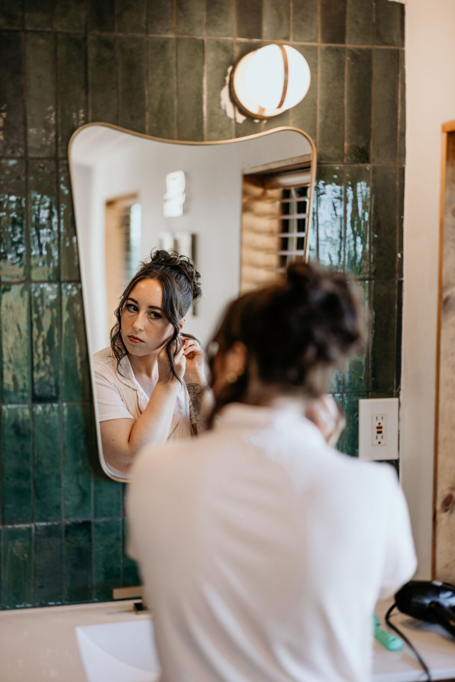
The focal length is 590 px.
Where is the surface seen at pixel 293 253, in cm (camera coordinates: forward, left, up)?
(150, -17, 22)

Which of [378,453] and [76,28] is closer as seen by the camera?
[76,28]

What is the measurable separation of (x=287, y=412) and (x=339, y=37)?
119 centimetres

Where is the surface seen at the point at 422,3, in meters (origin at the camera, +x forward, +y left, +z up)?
(1.52, -0.50, 0.87)

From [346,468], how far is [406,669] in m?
0.79

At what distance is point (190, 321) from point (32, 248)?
41cm

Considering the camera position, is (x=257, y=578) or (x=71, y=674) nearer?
(x=257, y=578)

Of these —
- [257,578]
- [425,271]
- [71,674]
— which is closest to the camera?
[257,578]

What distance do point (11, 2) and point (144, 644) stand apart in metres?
1.52

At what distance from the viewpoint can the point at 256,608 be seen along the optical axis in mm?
688

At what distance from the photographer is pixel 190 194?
4.66 ft

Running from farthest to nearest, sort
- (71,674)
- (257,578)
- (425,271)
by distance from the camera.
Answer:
(425,271) > (71,674) > (257,578)

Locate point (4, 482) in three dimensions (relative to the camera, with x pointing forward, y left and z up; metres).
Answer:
(1.43, 0.54, -0.34)

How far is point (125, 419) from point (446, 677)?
0.88m

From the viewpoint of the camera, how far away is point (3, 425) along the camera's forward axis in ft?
4.69

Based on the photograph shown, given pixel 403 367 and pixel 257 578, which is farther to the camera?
pixel 403 367

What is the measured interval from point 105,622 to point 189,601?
0.85 meters

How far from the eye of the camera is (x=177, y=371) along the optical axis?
1.41 metres

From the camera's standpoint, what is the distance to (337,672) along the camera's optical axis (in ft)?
2.40

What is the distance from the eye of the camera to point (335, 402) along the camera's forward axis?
5.16ft

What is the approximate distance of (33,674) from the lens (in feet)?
4.07

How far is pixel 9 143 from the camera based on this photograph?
4.50 ft

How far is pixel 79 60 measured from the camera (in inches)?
54.4
